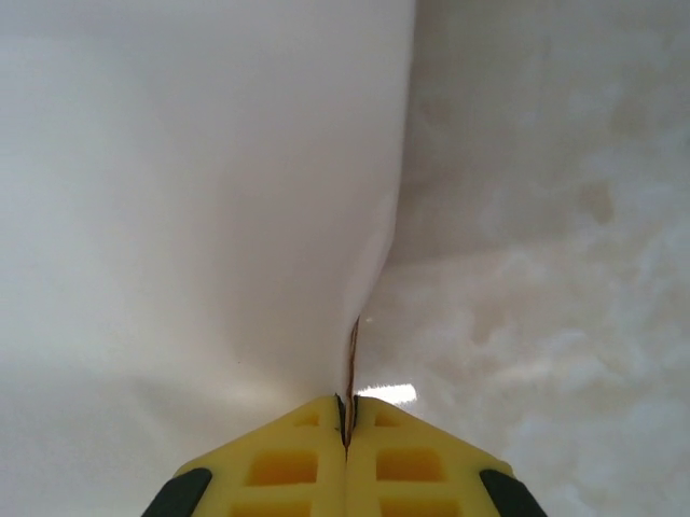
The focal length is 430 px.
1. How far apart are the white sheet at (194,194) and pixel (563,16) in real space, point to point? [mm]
112 millimetres
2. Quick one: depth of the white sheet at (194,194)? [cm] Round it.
12 centimetres
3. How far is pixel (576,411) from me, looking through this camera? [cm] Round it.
14 centimetres
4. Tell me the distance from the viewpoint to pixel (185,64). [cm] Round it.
11 centimetres
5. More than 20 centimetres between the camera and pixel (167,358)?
no
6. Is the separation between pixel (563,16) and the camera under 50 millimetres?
no
